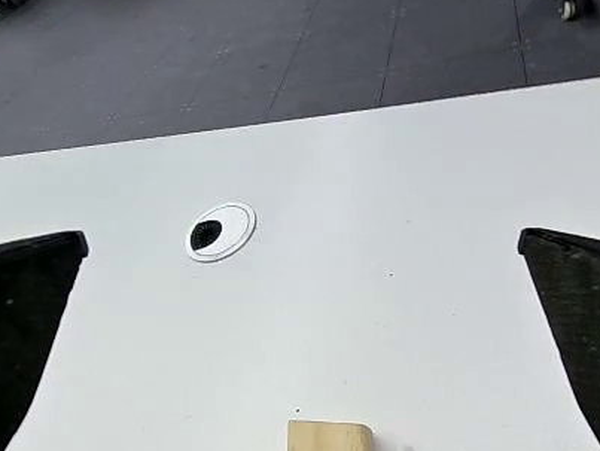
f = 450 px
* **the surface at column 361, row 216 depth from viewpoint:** 30.9 cm
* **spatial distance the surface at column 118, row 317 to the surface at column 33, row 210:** 22.6 cm
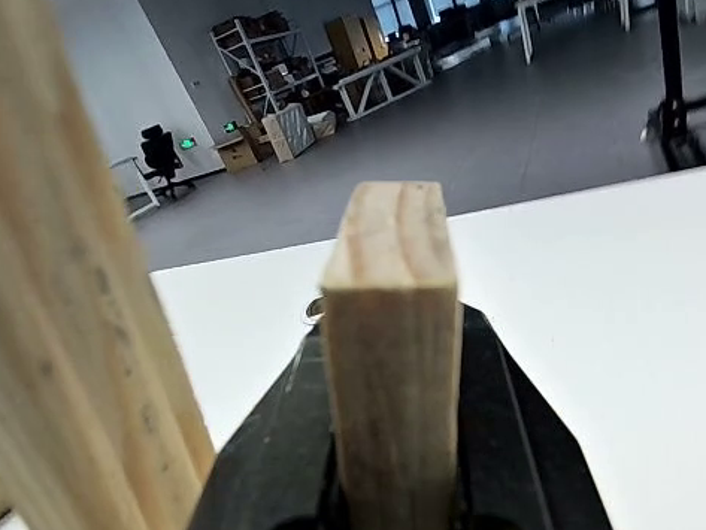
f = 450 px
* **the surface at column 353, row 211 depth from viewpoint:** 7.1 cm
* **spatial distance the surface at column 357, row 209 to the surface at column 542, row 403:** 4.0 cm
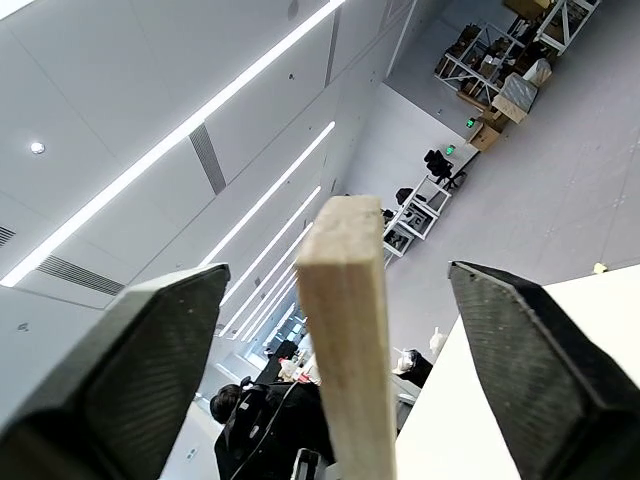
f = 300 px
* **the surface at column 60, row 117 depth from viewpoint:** 137.0 cm
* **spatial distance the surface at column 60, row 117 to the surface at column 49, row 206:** 45.9 cm
